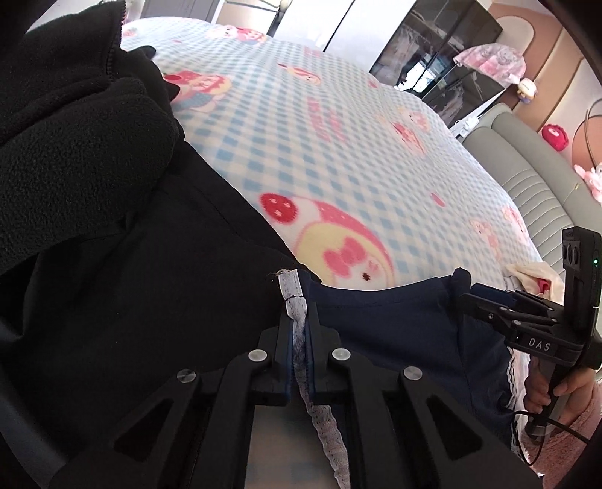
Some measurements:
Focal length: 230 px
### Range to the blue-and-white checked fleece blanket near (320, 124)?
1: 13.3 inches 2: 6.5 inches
1

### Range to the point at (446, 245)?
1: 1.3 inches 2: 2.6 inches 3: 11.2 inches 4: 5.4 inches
3

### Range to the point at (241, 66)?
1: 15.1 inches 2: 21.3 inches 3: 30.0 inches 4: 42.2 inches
1

